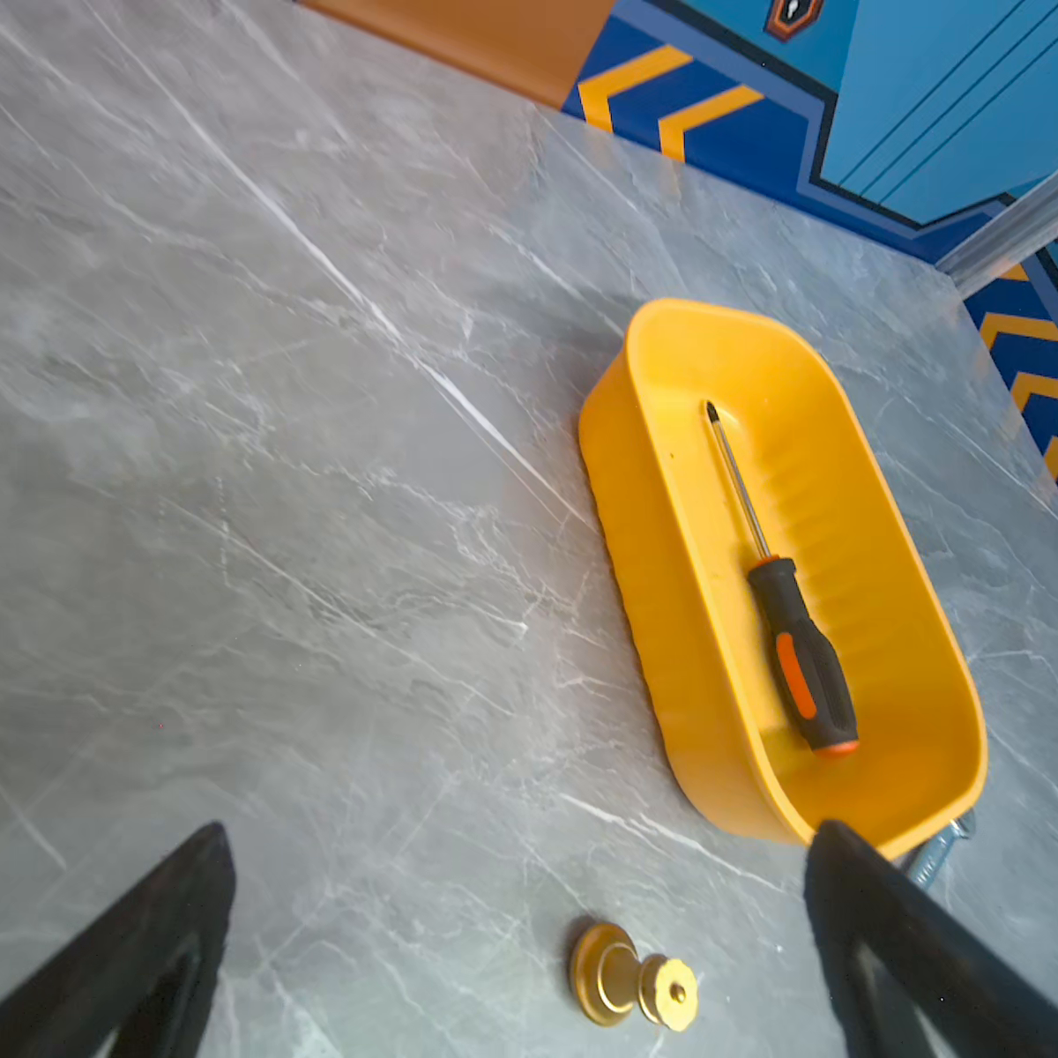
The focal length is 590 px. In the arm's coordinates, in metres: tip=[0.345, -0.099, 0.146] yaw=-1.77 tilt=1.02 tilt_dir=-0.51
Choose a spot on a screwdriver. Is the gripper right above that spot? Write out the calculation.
Screwdriver: pixel (801, 651)
Going straight down, the gripper lands at: (344, 859)
Offset right in the image ≈ 0.216 m
Offset up in the image ≈ 0.086 m
Image right, in the arm's axes = (cos(yaw), sin(yaw)) = (cos(-1.77), sin(-1.77)) = (-0.198, -0.980)
Image up, in the arm's axes = (-sin(yaw), cos(yaw)) = (0.980, -0.198)
Move = offset right × image right + offset up × image up = 0.216 × (-0.198, -0.980) + 0.086 × (0.980, -0.198) = (0.042, -0.229) m
Target = tip + move = (0.345, -0.099) + (0.042, -0.229) = (0.387, -0.328) m
Distance to move = √(0.042² + (-0.229)²) = 0.233 m
Lined up (within 0.02 m)? 0.233 ≥ 0.02, so no
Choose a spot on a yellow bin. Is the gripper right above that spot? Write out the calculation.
Yellow bin: pixel (701, 354)
Going straight down, the gripper lands at: (344, 859)
Offset right in the image ≈ 0.159 m
Offset up in the image ≈ 0.234 m
Image right, in the arm's axes = (cos(yaw), sin(yaw)) = (cos(-1.77), sin(-1.77)) = (-0.198, -0.980)
Image up, in the arm's axes = (-sin(yaw), cos(yaw)) = (0.980, -0.198)
Move = offset right × image right + offset up × image up = 0.159 × (-0.198, -0.980) + 0.234 × (0.980, -0.198) = (0.198, -0.202) m
Target = tip + move = (0.345, -0.099) + (0.198, -0.202) = (0.543, -0.301) m
Distance to move = √(0.198² + (-0.202)²) = 0.283 m
Lined up (within 0.02 m)? 0.283 ≥ 0.02, so no
